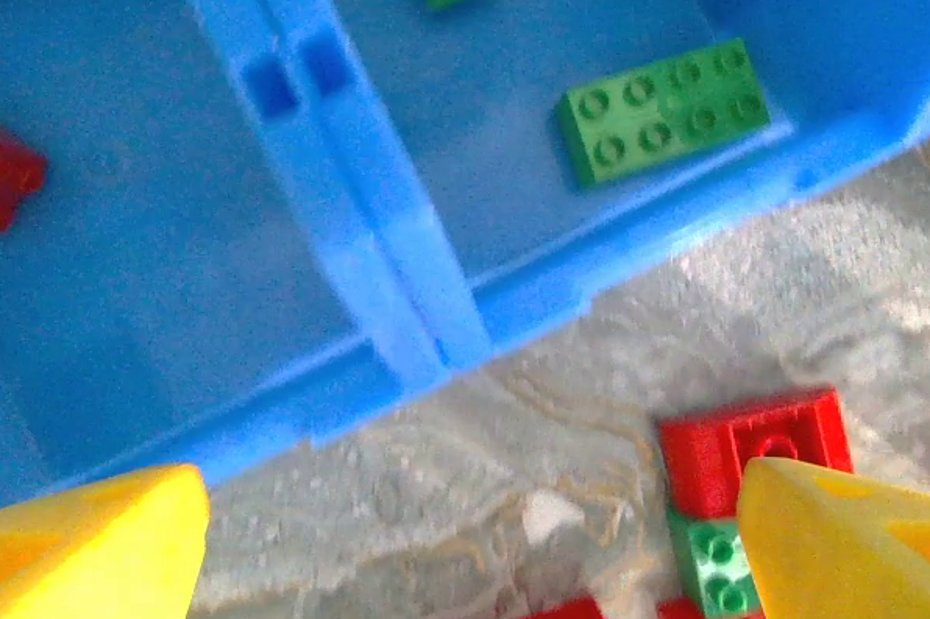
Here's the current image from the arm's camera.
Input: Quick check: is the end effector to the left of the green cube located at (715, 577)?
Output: Yep.
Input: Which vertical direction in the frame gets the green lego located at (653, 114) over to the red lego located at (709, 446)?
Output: Down.
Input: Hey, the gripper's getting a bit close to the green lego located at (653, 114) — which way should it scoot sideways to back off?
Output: Left.
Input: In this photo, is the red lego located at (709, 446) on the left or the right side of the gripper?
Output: Right.
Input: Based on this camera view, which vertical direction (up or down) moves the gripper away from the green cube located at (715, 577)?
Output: Up.
